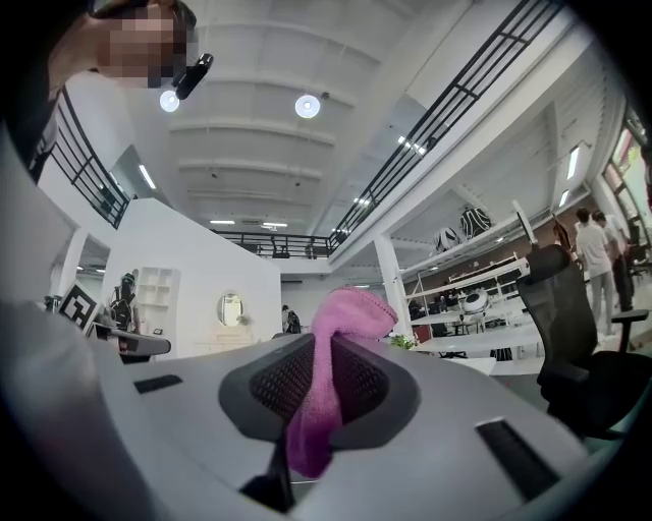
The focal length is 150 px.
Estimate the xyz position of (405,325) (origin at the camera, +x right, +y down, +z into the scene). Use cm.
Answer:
(133.4, 109.7, 222.7)

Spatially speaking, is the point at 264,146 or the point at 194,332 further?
the point at 264,146

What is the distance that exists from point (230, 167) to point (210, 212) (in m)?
3.308

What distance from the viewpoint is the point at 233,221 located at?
25.055 feet

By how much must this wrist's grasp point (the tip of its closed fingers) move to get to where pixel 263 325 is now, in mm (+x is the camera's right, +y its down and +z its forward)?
(-1061, 1122, 2361)

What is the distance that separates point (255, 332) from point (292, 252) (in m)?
3.476

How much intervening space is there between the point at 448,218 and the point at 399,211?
1.599m

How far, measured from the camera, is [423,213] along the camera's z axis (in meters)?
2.637

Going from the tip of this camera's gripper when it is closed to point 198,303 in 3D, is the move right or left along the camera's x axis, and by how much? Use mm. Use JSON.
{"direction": "left", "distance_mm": 2078}

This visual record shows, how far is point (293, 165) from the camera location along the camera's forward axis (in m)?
5.426

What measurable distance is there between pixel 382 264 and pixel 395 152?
2.173 m

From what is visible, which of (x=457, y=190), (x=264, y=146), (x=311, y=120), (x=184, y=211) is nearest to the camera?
(x=457, y=190)

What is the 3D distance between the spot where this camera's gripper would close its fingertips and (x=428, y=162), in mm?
2455

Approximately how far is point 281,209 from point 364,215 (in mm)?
5113

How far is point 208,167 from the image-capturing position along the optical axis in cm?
442.8

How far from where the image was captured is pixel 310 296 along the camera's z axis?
562.1 cm

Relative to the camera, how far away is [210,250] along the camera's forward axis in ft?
8.234

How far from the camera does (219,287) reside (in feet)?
7.765

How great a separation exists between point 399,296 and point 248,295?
2.639m

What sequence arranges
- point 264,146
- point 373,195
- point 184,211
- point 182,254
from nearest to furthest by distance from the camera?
point 182,254, point 373,195, point 264,146, point 184,211

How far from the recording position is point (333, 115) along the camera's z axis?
3.796 metres

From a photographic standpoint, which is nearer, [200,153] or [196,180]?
[200,153]

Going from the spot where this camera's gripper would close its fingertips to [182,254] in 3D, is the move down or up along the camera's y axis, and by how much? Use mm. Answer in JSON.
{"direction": "up", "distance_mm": 113}

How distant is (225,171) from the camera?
4894 millimetres

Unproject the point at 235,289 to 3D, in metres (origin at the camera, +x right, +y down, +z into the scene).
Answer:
(-1.575, 0.559, 2.492)

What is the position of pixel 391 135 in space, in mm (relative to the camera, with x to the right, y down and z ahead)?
(2329, -4243, 4237)

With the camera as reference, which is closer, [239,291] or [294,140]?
[239,291]
